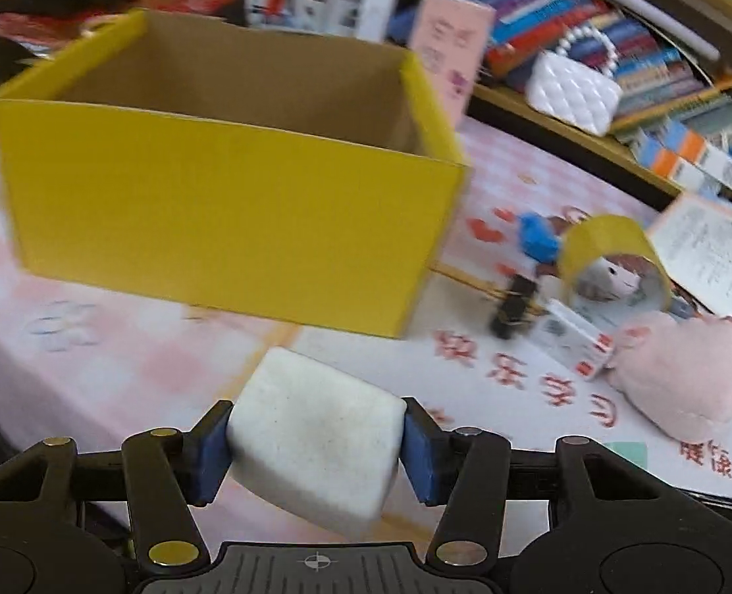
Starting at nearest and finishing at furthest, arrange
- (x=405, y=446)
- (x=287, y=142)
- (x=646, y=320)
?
(x=405, y=446)
(x=287, y=142)
(x=646, y=320)

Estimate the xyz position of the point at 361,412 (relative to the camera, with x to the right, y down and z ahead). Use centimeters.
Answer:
(-0.1, 3.1, 12.9)

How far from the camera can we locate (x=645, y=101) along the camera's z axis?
23.62 inches

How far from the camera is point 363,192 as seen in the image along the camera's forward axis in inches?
8.75

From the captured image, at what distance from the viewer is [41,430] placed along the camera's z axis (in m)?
0.248

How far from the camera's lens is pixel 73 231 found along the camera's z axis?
0.762 ft

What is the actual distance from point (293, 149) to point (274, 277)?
7.7 cm

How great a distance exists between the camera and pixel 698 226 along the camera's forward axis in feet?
1.644

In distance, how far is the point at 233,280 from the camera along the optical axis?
0.259 metres

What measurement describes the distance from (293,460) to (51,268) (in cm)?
22.1

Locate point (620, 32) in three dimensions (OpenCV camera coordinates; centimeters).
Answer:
(37.5, -37.3, 56.3)

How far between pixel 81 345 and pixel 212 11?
574 mm

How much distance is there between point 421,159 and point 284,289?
0.104m

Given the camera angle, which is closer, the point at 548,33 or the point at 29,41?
the point at 29,41

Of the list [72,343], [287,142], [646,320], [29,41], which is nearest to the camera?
[287,142]

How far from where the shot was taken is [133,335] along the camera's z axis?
0.246 meters

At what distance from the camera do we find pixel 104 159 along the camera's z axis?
0.204 meters

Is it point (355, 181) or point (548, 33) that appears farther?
point (548, 33)

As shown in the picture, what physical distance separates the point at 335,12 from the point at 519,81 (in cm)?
34.9

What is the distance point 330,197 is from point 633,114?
2.015 feet

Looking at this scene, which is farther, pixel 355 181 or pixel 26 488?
pixel 355 181

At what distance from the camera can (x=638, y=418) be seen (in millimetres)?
300

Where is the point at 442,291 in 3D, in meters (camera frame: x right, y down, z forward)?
(0.053, -0.004, 0.341)
